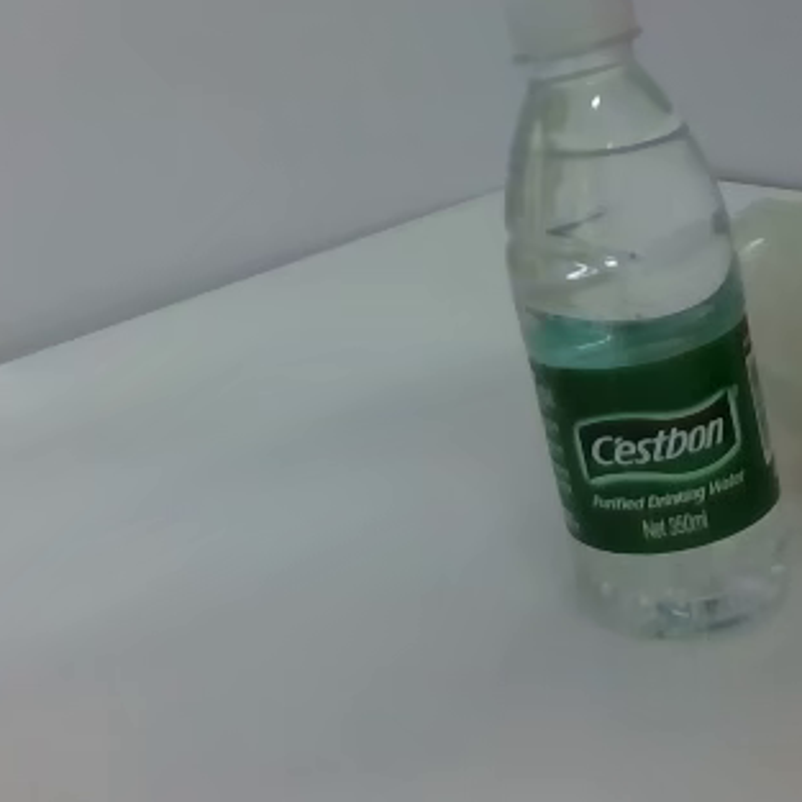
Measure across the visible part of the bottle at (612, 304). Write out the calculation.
Physical size ≈ 5.7 cm
Edge pixels: (520, 323), (738, 279)
Size in the image = sqrt((738 - 520)^2 + (323 - 279)^2) = 222 px
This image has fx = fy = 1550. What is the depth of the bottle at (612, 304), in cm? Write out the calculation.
Depth = focal length * physical size / size in the image = 1550 * 5.7 / 222 = 39.8 cm
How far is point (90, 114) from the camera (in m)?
0.884
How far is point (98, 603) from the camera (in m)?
0.528
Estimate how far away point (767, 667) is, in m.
0.395
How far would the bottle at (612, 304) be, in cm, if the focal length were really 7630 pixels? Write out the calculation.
Depth = focal length * physical size / size in the image = 7630 * 5.7 / 222 = 195.9 cm
